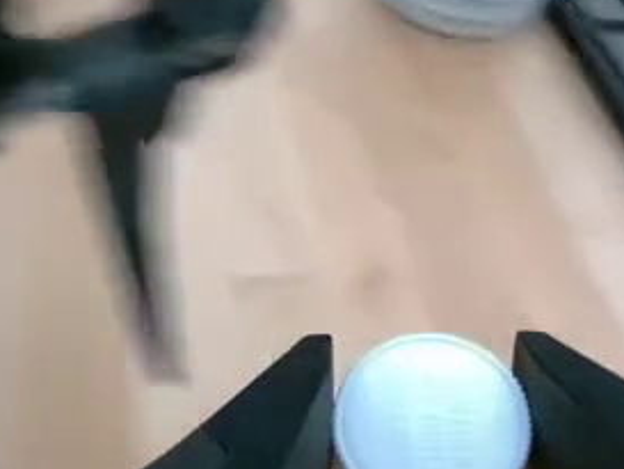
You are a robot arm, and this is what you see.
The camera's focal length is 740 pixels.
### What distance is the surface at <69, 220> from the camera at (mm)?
362 mm

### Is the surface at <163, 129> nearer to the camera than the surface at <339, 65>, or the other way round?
the surface at <163, 129>

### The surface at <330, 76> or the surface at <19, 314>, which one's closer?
the surface at <19, 314>

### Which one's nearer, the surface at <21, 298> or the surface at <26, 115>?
the surface at <26, 115>

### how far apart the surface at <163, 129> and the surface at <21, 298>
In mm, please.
178 mm

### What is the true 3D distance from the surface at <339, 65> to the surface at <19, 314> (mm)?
244 mm

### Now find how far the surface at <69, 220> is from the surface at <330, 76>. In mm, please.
182 mm

